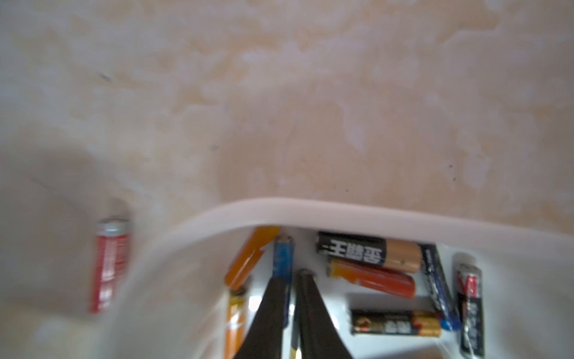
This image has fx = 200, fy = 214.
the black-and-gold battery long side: 4.4 cm
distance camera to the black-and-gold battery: 10.3 cm
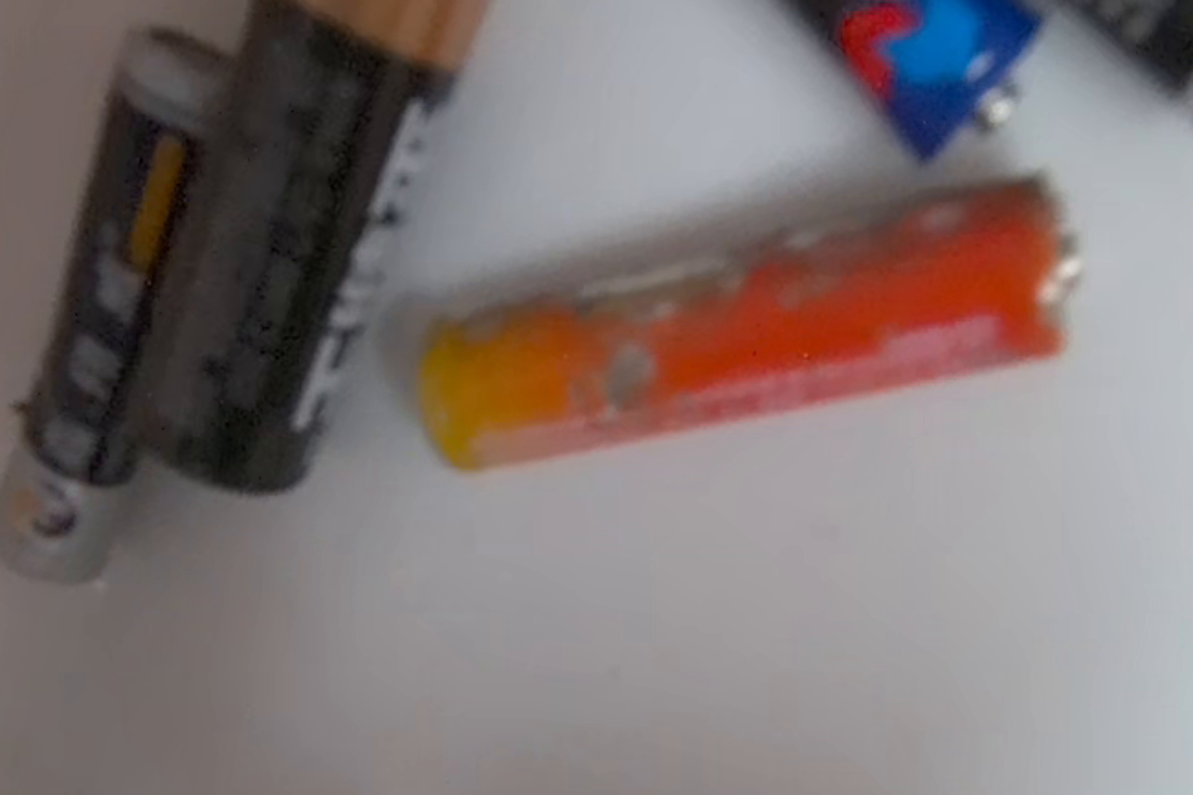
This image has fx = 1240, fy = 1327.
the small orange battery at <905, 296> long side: 4.4 cm
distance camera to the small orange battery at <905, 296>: 7.5 cm
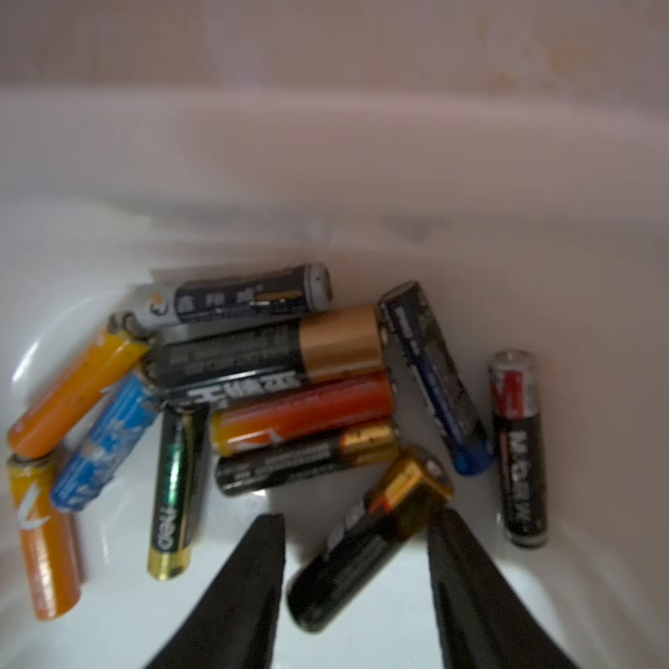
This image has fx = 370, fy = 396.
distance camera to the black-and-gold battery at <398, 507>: 8.7 cm
